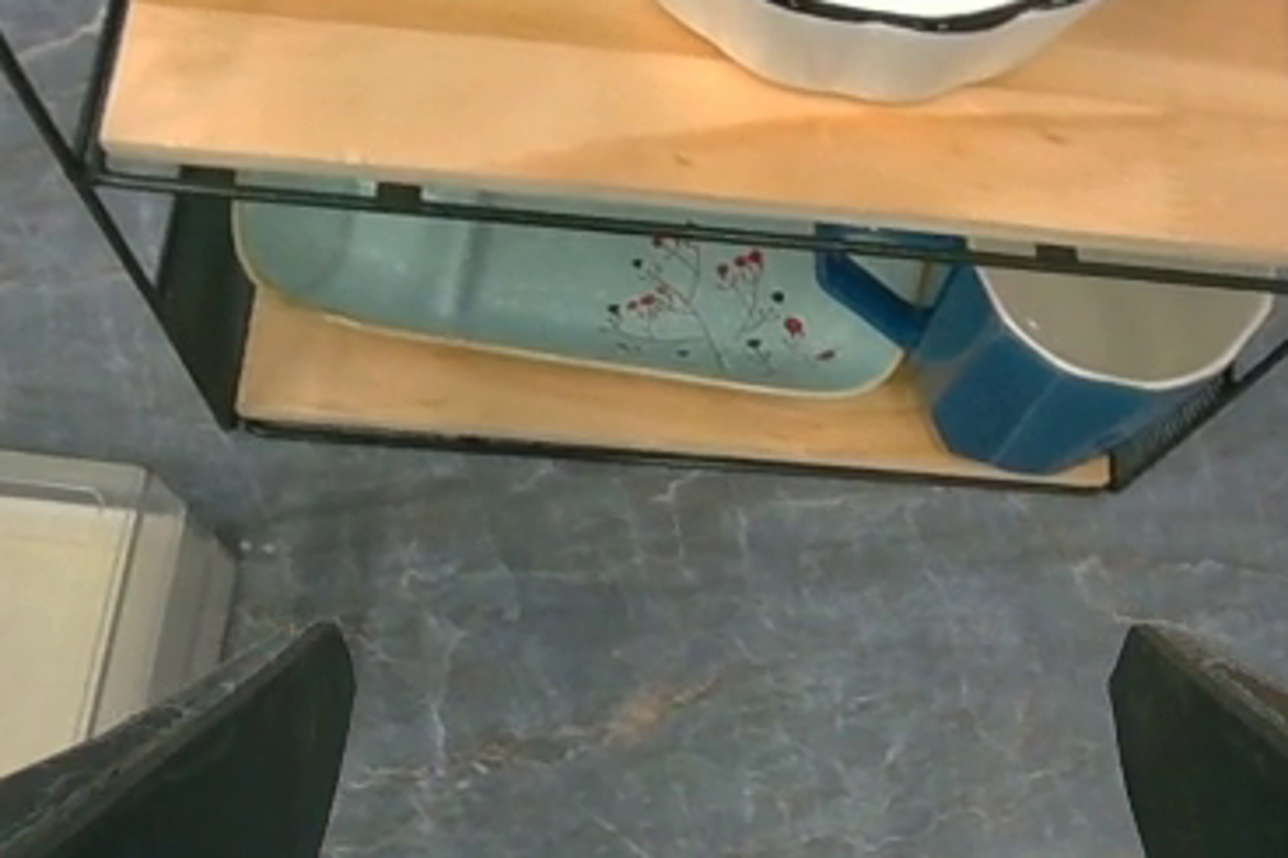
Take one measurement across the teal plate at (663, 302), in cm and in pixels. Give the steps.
True size ≈ 20.1 cm
Edge pixels: (239, 241), (876, 334)
Size in the image = √((876 - 239)² + (334 - 241)²) = 644 px
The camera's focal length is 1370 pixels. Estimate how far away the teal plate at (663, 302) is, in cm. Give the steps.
Depth = focal length · true size / size in the image = 1370 · 20.1 / 644 = 42.8 cm
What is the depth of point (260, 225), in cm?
42.5
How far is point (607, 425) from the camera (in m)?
0.447
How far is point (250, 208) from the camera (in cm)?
42.4
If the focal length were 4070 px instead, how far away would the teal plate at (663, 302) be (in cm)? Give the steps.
Depth = focal length · true size / size in the image = 4070 · 20.1 / 644 = 127.0 cm
